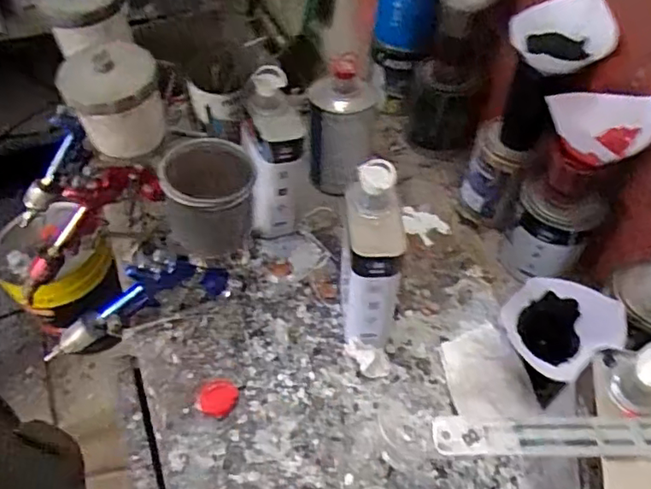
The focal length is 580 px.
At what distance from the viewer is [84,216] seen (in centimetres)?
76.3

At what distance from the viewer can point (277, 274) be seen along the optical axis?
2.613ft

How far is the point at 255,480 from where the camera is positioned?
2.037 ft

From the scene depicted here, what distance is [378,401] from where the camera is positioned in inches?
26.56

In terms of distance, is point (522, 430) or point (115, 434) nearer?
point (522, 430)

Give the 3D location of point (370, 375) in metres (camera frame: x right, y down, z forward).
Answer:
(0.053, 0.156, 0.690)

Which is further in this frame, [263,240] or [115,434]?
[263,240]

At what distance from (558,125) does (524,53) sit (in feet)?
0.30

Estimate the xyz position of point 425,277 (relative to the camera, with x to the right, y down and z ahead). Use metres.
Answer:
(0.139, 0.046, 0.804)

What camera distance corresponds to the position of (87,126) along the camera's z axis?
2.049 feet

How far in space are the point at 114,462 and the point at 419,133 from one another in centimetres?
65.3

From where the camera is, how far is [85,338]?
0.74 metres

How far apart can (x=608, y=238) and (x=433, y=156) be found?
12.44 inches

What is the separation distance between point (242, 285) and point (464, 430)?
1.209ft

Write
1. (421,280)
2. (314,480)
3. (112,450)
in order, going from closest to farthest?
(314,480)
(112,450)
(421,280)

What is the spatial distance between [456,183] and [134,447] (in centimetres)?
60.3

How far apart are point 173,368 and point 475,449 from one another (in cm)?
39.0

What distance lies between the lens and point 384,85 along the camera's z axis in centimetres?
96.0

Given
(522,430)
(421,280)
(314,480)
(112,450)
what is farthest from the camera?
(421,280)

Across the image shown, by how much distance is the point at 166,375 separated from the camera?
70.0 centimetres

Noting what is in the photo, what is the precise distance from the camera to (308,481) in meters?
0.62

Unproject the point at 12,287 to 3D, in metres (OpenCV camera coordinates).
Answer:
(-0.694, 0.096, 1.283)
